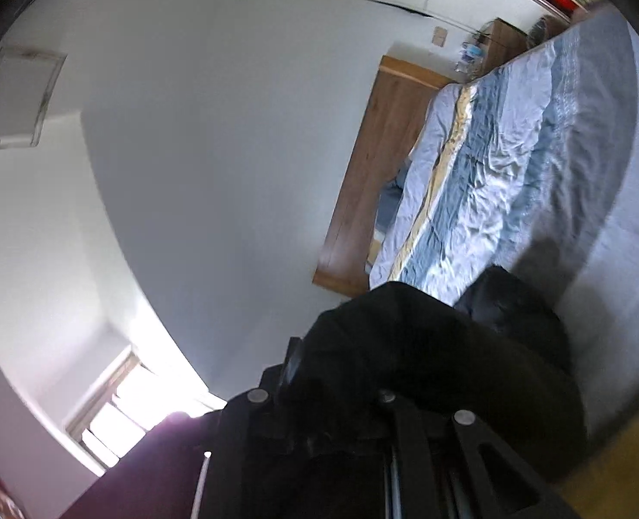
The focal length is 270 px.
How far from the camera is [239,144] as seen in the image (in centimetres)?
196.6

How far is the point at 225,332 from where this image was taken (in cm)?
196.6

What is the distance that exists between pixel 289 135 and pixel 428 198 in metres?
1.14

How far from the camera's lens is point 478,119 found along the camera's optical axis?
0.75 metres

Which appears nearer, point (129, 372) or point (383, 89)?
point (383, 89)

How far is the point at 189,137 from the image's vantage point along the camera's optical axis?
185.5cm

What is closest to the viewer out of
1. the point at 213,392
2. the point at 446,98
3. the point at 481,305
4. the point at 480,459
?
the point at 480,459

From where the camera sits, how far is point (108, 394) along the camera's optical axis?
1.43 metres

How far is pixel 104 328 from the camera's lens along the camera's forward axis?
180.7 cm

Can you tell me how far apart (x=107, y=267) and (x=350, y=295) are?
1.91m

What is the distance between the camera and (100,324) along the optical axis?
1.78 meters

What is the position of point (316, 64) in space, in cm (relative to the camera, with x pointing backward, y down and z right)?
(-153.3, -141.0, -2.3)

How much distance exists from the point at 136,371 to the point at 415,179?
2.56 meters

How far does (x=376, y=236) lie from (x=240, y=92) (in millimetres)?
1573

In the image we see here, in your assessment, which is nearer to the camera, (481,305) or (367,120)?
(481,305)

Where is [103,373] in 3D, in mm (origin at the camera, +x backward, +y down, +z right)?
(-1486, 907, -1793)

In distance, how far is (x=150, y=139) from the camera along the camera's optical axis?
1.47m

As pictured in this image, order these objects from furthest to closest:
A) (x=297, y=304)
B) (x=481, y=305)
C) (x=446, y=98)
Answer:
(x=297, y=304) → (x=446, y=98) → (x=481, y=305)

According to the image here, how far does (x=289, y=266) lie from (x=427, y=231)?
1.44 m

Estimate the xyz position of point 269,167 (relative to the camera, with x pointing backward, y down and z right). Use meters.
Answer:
(-1.981, -0.730, -0.390)

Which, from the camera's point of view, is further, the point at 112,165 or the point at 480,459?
the point at 112,165

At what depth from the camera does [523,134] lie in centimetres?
42.2

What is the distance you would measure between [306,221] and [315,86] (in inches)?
41.96
